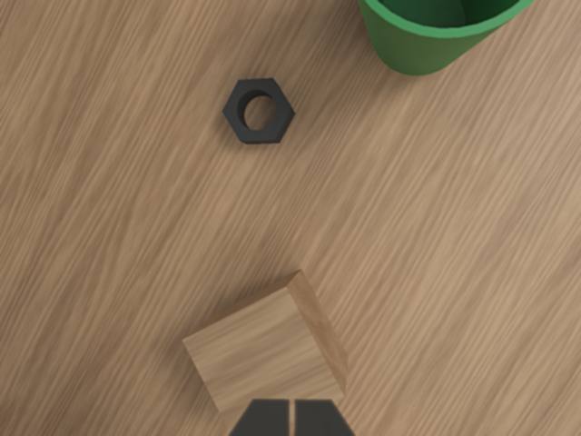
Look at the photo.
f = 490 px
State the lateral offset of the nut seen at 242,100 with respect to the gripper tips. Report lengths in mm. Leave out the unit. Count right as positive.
-27

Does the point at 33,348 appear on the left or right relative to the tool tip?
left

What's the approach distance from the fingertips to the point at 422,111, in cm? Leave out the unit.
18

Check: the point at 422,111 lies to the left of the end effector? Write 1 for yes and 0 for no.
0

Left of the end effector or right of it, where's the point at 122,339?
left

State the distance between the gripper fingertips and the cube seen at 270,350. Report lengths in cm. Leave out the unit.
11

